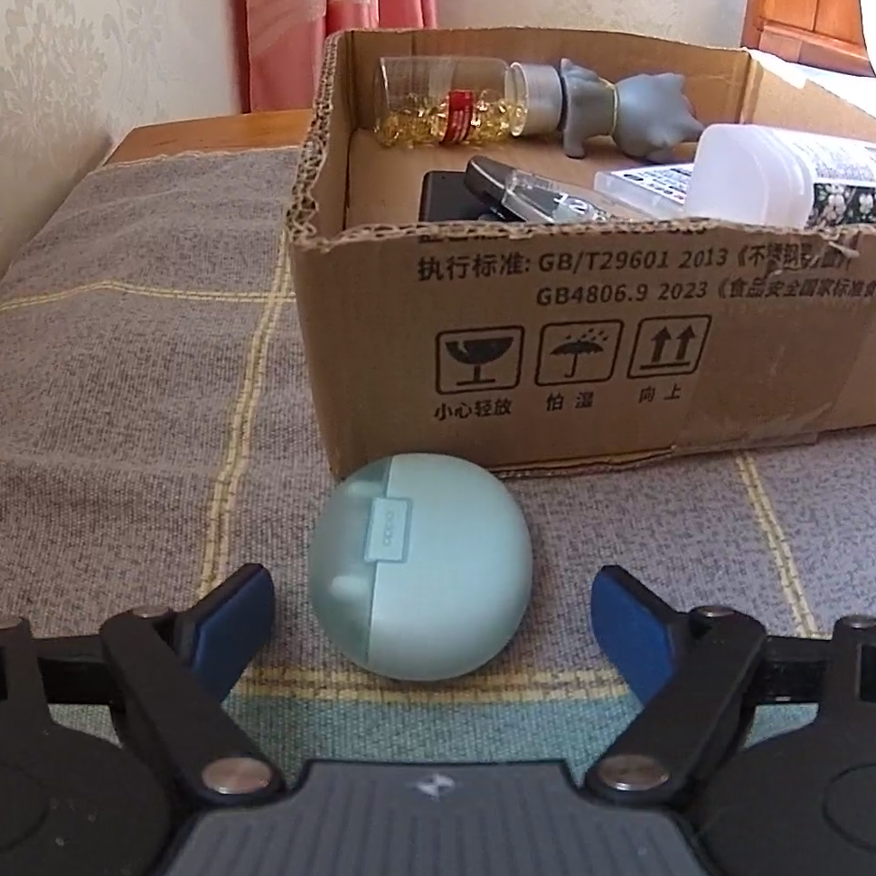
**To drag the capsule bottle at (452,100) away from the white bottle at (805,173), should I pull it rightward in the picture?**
no

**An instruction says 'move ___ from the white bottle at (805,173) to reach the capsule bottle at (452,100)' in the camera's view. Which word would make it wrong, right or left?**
right

